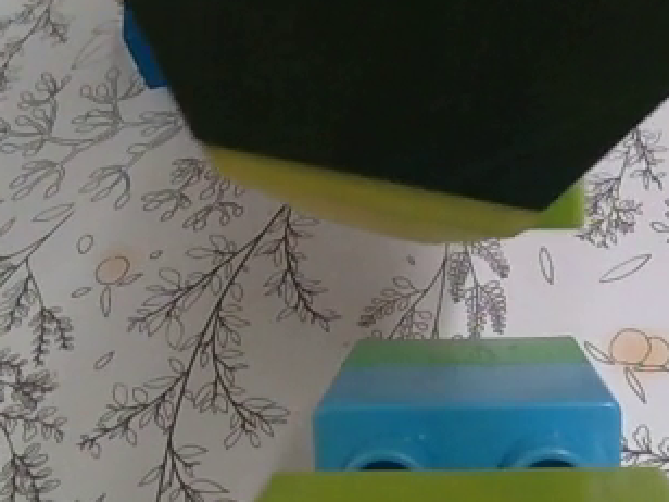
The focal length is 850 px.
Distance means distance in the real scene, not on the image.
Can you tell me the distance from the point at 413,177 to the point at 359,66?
15 millimetres

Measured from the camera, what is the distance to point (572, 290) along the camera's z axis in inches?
7.61

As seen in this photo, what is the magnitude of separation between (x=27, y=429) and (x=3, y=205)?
0.252ft

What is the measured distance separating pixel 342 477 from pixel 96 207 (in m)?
0.19

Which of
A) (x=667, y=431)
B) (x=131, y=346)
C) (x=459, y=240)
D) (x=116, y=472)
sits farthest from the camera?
(x=131, y=346)

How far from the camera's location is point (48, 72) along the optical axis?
290 mm

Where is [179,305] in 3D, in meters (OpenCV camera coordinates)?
(-0.038, 0.014, 0.217)

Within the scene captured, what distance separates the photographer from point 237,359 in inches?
7.99

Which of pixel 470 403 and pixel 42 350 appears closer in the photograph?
pixel 470 403

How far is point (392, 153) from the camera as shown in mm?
85

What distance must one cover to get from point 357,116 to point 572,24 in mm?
22

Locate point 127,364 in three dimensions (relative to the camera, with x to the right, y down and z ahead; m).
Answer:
(-0.049, 0.027, 0.210)

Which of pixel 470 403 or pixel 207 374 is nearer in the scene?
pixel 470 403

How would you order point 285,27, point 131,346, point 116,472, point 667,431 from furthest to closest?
point 131,346
point 116,472
point 667,431
point 285,27

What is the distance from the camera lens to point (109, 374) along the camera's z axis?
0.21 meters

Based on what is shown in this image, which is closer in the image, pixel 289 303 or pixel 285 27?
pixel 285 27

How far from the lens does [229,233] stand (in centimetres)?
22.9

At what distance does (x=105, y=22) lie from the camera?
30.1 centimetres

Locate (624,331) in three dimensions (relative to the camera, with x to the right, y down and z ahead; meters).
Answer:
(0.065, 0.018, 0.183)

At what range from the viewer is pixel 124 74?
0.921 feet

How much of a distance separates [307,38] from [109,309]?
0.16 metres

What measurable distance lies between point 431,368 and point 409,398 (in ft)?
0.05

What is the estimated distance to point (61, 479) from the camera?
0.19m
